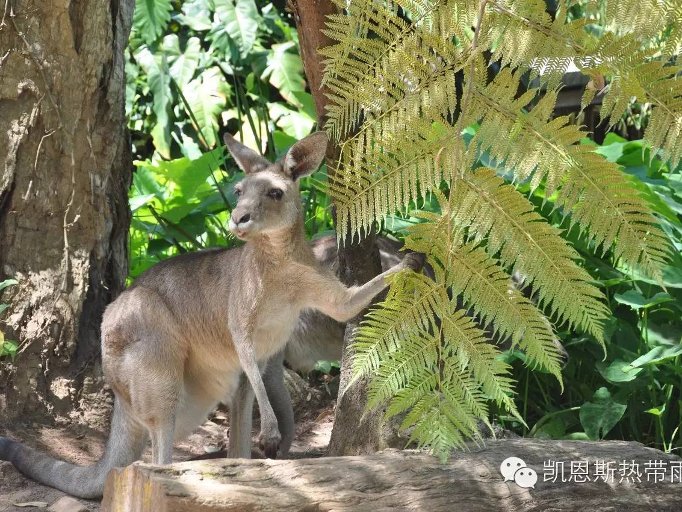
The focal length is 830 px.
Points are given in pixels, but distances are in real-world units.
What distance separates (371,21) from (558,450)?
1.94 meters

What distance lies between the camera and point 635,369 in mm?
4217

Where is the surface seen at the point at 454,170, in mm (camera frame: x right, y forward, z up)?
(323, 2371, 243)

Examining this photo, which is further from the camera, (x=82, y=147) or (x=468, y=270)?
(x=82, y=147)

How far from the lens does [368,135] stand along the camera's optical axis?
2542 millimetres

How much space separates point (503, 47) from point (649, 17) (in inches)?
16.2

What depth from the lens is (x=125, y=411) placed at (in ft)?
14.0

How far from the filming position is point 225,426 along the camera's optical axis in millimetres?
5356

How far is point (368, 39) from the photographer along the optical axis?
2559 millimetres

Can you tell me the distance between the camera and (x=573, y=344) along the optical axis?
16.1ft

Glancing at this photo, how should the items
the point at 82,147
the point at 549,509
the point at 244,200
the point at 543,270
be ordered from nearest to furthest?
the point at 543,270 < the point at 549,509 < the point at 244,200 < the point at 82,147

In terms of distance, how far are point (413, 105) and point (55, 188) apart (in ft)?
8.94

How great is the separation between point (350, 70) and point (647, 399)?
3153 mm

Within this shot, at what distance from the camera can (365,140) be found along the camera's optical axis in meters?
2.95

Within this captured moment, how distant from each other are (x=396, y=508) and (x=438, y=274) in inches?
35.0

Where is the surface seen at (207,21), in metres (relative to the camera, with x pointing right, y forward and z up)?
(-1.37, 8.58, 2.40)

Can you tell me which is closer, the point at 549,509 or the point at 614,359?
the point at 549,509

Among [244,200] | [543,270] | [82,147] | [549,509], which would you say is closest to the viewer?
[543,270]

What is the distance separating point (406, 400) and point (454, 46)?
1089mm

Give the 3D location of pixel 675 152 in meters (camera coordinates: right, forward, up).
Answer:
(0.85, 2.09, 0.26)

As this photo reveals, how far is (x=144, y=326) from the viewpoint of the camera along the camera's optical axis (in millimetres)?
4196

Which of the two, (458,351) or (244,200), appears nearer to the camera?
(458,351)

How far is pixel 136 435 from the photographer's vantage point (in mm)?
4283
